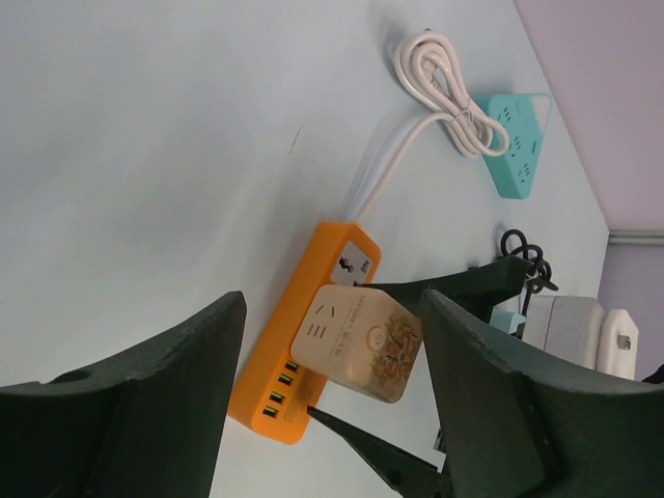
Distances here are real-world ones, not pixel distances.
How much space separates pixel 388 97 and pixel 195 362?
0.326m

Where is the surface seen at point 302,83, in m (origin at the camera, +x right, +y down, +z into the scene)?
(-0.024, -0.125, 0.298)

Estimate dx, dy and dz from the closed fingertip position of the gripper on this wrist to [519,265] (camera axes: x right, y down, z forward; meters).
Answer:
(0.106, -0.010, 0.079)

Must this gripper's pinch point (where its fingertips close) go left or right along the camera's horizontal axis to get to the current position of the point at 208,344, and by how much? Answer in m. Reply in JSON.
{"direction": "left", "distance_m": 0.032}

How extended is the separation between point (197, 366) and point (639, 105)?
0.757 meters

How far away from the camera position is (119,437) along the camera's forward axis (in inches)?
2.55

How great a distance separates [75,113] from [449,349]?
0.210 meters

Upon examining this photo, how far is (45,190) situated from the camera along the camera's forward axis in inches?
7.71

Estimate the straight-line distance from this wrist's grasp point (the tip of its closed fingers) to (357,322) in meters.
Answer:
0.092

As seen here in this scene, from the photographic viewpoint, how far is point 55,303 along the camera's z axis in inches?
7.92

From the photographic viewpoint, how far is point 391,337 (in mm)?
239

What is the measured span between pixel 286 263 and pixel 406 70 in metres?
0.201

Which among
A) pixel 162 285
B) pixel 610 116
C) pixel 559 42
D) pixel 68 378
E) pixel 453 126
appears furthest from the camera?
pixel 610 116

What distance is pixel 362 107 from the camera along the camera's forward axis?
34.4cm

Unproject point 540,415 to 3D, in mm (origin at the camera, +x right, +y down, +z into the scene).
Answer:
(33, 26, 64)

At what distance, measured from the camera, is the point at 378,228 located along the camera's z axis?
367 mm

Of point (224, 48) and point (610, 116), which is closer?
point (224, 48)

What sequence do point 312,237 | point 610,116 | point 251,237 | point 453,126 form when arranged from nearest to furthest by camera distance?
point 251,237 → point 312,237 → point 453,126 → point 610,116

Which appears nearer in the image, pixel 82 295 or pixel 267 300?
pixel 82 295

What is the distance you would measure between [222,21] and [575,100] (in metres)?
0.607

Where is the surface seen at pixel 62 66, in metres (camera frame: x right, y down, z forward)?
(-0.134, -0.091, 0.198)

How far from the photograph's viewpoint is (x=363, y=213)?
0.345 meters

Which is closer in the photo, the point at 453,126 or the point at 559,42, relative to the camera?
the point at 453,126

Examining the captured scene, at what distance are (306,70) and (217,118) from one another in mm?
87

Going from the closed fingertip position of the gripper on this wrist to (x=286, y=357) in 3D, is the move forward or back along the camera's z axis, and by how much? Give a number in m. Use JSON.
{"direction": "forward", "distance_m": 0.117}

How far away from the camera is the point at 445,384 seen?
0.118 meters

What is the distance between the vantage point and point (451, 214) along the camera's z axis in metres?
0.454
